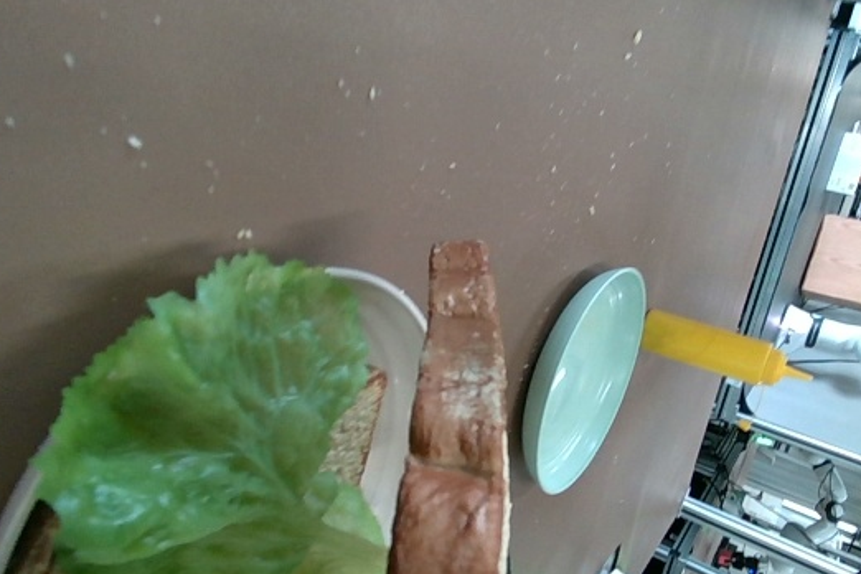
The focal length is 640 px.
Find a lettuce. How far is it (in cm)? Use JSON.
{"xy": [182, 454], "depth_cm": 16.6}
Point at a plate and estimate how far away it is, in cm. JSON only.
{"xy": [578, 385], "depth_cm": 56.3}
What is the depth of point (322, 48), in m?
0.223
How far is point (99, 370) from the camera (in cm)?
15.5
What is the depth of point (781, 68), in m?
0.908
